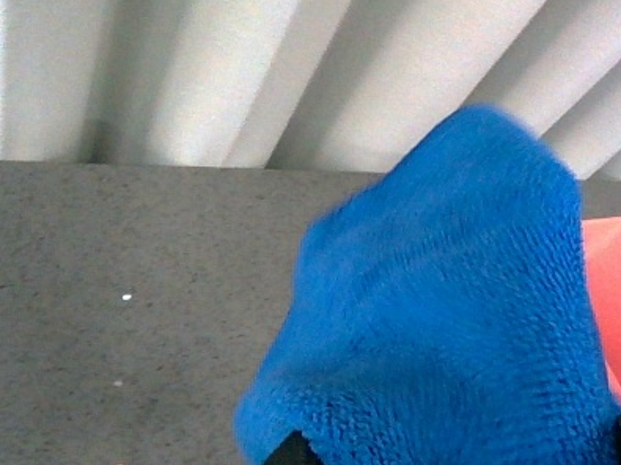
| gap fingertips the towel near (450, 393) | 0.3 in |
